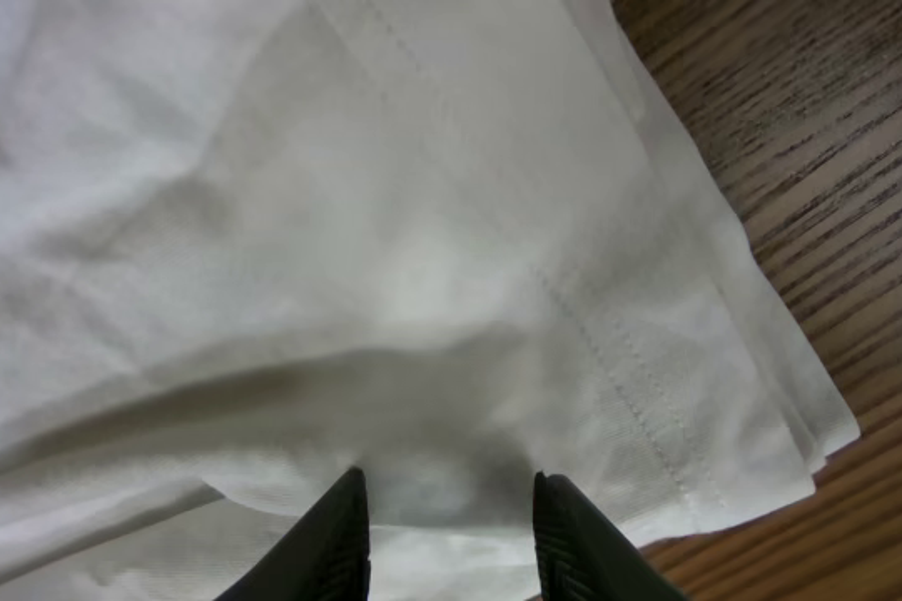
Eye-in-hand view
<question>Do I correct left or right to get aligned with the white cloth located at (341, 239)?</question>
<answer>Left.</answer>
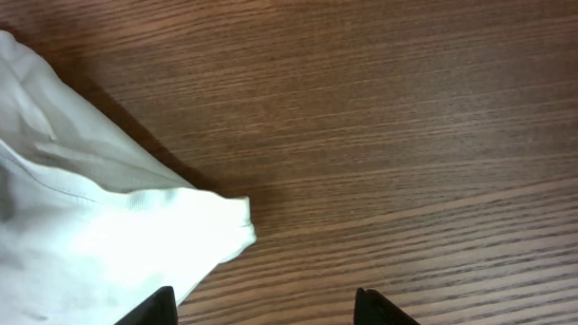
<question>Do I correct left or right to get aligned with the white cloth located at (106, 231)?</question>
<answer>Left.</answer>
